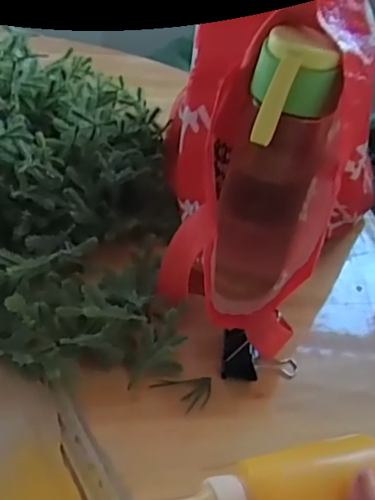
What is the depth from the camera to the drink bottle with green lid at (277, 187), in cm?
46.3
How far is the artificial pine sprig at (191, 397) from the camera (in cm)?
44.1
